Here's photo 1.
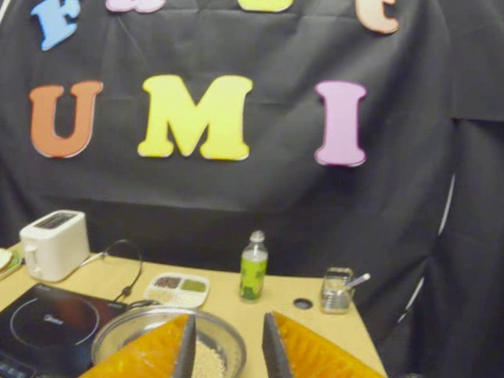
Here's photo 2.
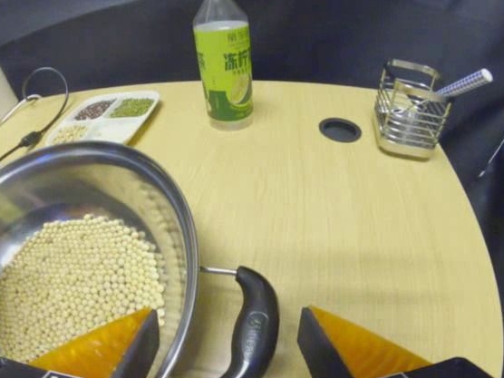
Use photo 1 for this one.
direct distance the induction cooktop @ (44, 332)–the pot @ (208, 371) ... 32.4 cm.
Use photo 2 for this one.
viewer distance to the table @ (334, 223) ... 26.7 cm.
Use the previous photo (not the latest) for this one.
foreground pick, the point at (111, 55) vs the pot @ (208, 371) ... The pot @ (208, 371).
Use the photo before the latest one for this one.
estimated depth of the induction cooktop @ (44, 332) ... 37.4 cm.
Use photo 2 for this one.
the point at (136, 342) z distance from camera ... 9.9 cm.
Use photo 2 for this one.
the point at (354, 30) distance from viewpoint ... 48.9 cm.
